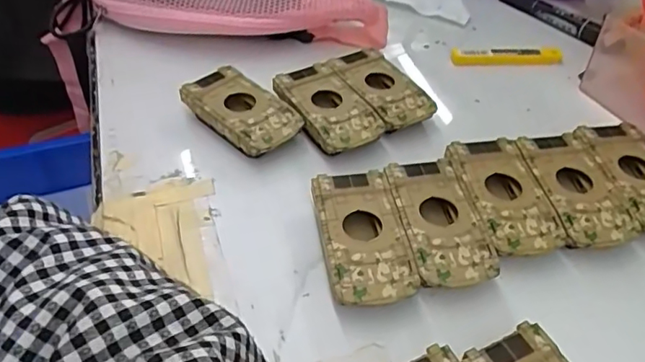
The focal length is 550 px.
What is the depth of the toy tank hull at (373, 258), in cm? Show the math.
Endpoints: (351, 175), (379, 304)
Actual size ≈ 8.2 cm
Apparent size = √((379 − 351)² + (304 − 175)²) = 132 px
Depth = focal length × actual size ÷ apparent size = 550 × 8.2 ÷ 132 = 34.2 cm
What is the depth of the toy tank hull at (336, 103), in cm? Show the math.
Endpoints: (298, 70), (361, 145)
Actual size ≈ 7.8 cm
Apparent size = √((361 − 298)² + (145 − 70)²) = 98 px
Depth = focal length × actual size ÷ apparent size = 550 × 7.8 ÷ 98 = 43.8 cm
